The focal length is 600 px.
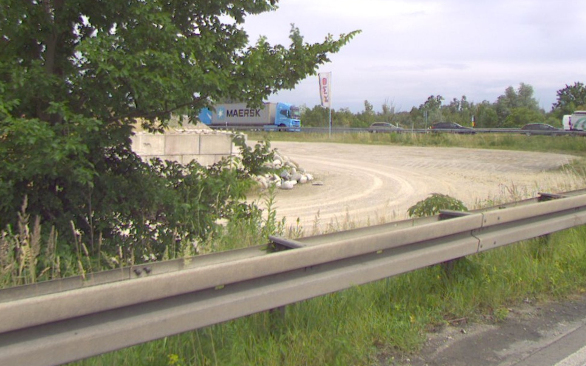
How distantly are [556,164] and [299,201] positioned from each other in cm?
2513

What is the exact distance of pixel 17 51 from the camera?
16.9 ft

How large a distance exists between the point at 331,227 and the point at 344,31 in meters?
11.5

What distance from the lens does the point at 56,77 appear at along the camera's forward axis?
483 cm

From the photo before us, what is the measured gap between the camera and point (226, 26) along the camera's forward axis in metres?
5.69

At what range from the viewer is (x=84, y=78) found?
4.91 meters

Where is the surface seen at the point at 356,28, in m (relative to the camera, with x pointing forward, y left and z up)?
(6.05, -0.64, 1.51)

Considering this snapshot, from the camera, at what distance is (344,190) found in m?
26.4

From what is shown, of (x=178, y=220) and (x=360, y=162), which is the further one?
(x=360, y=162)

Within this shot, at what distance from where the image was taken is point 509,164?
39787 mm

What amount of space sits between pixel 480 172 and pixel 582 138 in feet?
103

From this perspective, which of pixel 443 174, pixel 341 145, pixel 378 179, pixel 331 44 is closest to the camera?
pixel 331 44

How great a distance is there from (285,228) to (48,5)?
12319 mm

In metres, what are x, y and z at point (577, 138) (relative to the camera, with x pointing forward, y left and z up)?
(61.76, -27.83, 4.40)

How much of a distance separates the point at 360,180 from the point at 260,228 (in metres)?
13.7

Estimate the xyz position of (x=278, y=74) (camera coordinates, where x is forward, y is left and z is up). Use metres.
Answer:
(6.11, 0.16, 1.07)

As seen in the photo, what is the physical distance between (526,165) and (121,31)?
38963 mm

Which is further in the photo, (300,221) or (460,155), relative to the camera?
(460,155)

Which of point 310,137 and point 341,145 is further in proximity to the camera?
point 310,137

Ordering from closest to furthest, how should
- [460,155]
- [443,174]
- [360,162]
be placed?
1. [443,174]
2. [360,162]
3. [460,155]

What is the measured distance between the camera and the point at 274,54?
6.37 m

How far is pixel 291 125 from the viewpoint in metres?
78.0

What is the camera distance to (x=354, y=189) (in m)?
26.8
